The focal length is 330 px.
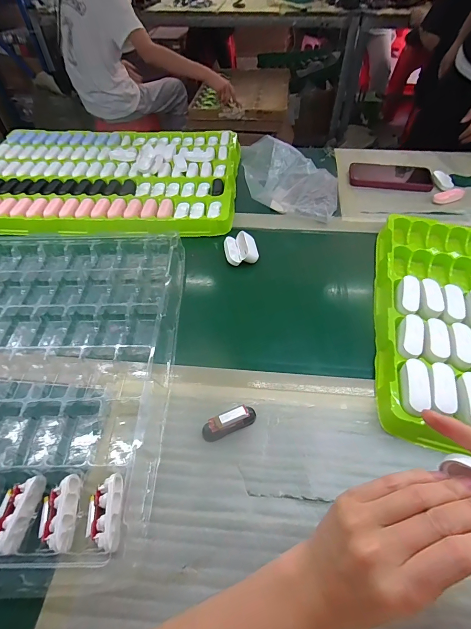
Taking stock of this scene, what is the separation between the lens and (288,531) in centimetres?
30.0

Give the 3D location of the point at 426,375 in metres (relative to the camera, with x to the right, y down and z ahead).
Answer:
(0.213, 0.068, 0.362)

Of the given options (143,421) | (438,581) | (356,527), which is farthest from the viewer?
(143,421)

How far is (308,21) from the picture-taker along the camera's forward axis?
1.69m

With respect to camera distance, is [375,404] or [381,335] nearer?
[375,404]

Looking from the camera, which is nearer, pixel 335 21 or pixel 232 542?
pixel 232 542

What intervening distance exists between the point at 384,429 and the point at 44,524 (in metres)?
0.35

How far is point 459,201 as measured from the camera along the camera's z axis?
25.55 inches

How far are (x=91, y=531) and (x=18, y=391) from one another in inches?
8.01

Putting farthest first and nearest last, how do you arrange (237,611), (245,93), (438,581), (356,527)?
1. (245,93)
2. (237,611)
3. (356,527)
4. (438,581)

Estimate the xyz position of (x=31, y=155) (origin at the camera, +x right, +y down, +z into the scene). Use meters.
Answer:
(-0.477, -0.372, 0.762)

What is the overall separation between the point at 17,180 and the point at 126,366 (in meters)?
0.55

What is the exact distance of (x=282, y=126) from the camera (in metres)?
1.60

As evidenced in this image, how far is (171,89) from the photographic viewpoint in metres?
1.84

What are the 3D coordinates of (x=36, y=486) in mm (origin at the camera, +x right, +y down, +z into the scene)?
(-195, 168, 319)

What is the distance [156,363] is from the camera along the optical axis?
416 millimetres

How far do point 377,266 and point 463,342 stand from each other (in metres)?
0.18

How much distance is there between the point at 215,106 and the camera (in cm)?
154.7

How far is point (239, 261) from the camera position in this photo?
21.45 inches

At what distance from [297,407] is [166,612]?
220 millimetres

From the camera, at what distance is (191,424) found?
0.37 m

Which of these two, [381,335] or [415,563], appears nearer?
[415,563]

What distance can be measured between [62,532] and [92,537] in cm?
2.7
